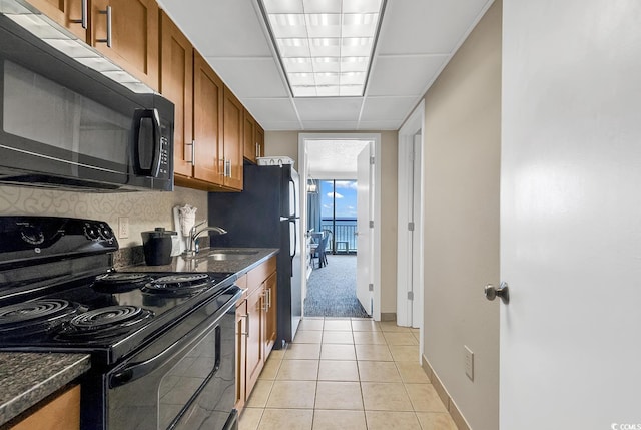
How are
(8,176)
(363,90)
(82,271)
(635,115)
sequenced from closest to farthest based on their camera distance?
(635,115) → (8,176) → (82,271) → (363,90)

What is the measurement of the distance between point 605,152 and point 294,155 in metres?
3.06

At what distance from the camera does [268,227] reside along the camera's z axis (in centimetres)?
265

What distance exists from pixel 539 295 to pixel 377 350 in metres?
2.14

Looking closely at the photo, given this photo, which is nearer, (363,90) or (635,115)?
(635,115)

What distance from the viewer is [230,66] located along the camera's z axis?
2018mm

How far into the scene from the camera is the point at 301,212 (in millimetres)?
3473

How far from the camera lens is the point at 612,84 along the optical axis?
574mm

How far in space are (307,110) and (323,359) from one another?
7.19 ft

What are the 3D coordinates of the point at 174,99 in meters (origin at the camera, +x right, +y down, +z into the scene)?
(-0.76, -0.60, 1.57)

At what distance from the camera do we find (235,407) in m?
1.57

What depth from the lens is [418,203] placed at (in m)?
3.31

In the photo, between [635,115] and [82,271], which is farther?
[82,271]

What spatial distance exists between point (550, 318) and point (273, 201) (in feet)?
7.11

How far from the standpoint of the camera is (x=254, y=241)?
266 cm

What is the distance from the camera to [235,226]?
2678 millimetres

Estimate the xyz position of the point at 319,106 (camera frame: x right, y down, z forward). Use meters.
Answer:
(0.00, -0.97, 2.72)

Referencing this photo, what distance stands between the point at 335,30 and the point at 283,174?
128 cm

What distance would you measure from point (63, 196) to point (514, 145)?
1653mm

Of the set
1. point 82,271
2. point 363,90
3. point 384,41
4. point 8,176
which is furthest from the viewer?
point 363,90

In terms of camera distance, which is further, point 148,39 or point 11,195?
point 148,39

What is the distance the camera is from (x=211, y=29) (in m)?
1.62

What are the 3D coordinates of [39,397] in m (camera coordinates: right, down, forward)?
(-0.49, 0.32, 0.53)
